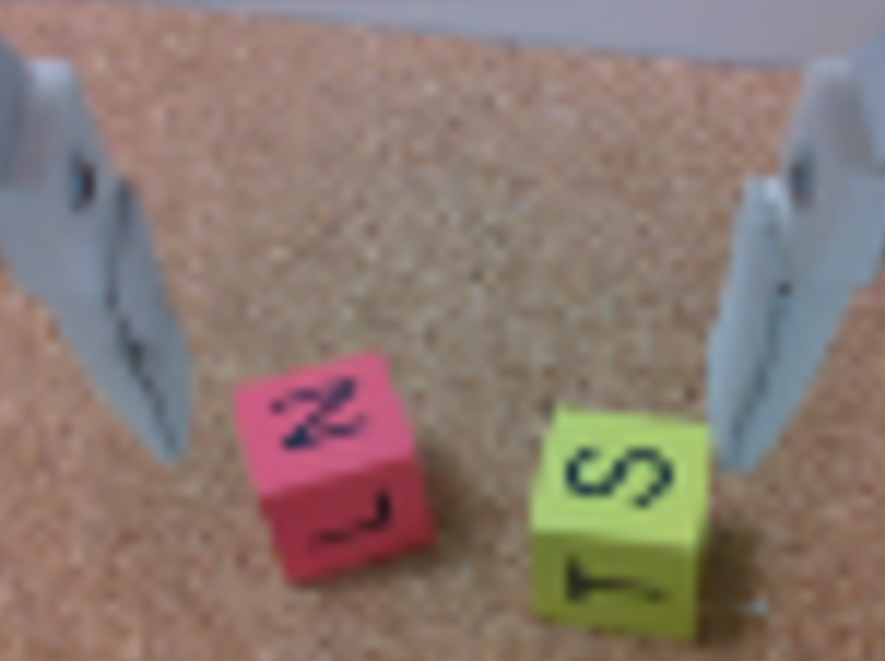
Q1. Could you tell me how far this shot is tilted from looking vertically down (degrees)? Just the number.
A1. 45

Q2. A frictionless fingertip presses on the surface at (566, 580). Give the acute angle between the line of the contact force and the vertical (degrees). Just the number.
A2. 88

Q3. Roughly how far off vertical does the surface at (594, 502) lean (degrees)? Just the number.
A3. 87

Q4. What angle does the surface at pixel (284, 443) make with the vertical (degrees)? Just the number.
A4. 88

